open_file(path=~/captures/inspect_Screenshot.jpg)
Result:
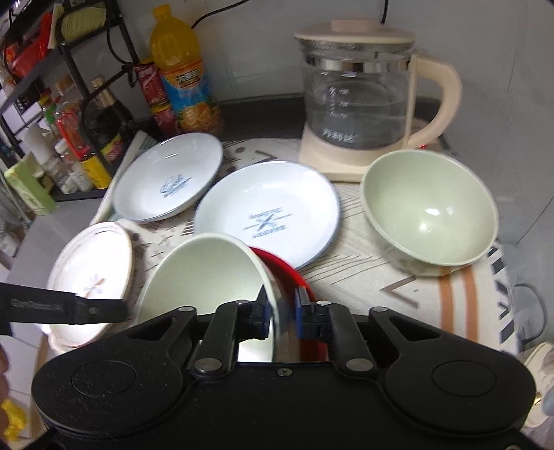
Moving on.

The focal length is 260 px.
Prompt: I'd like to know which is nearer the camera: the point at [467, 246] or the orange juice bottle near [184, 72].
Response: point at [467, 246]

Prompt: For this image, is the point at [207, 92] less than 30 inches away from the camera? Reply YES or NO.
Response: YES

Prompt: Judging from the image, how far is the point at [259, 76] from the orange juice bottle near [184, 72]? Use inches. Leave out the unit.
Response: 5.6

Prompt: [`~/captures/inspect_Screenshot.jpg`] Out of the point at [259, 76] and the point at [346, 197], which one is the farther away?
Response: point at [259, 76]

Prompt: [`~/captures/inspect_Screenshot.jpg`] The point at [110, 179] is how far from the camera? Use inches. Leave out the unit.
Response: 15.0

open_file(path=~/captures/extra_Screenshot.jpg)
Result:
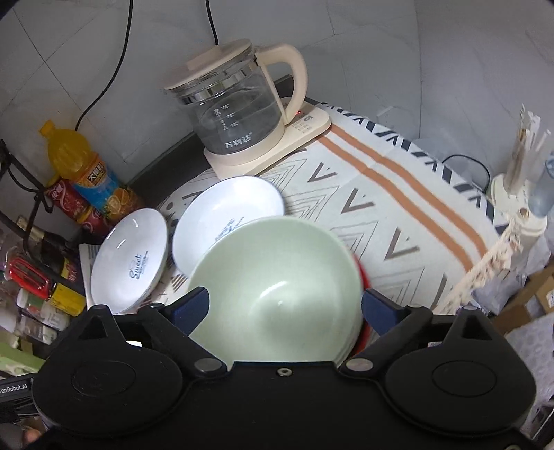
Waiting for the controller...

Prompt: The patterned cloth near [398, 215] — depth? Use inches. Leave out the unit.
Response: 11.6

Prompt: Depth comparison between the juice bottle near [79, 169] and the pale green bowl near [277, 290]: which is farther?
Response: juice bottle

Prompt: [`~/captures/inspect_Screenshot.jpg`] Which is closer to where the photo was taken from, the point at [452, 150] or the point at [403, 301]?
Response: point at [403, 301]

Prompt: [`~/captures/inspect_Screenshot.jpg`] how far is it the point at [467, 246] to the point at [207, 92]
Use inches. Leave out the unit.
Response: 17.4

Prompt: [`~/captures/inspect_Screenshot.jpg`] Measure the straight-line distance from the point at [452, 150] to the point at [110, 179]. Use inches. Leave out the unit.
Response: 23.7

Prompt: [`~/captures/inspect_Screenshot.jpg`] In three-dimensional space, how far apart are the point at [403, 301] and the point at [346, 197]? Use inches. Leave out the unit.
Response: 5.9

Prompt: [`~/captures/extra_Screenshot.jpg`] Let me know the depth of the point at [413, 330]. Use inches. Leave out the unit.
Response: 2.8

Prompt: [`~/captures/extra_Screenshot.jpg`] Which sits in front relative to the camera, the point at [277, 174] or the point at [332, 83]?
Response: point at [277, 174]

